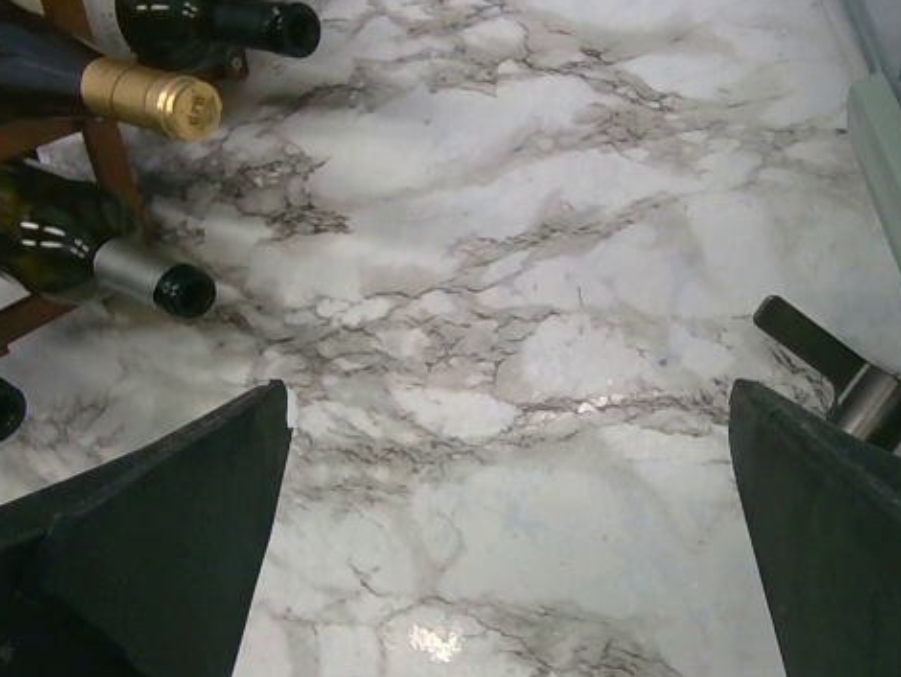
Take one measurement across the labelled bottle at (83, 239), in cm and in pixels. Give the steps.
Physical span ≈ 7.0 cm
Edges: (63, 301), (101, 186)
Span in pixels = √((101 − 63)² + (301 − 186)²) = 121 px
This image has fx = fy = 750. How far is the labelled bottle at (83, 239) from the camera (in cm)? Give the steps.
Depth = focal length × physical span / span in pixels = 750 × 7.0 / 121 = 43.4 cm
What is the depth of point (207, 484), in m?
0.114
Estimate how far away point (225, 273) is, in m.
0.496
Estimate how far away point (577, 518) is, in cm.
36.0
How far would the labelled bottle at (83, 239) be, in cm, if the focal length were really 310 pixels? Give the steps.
Depth = focal length × physical span / span in pixels = 310 × 7.0 / 121 = 17.9 cm
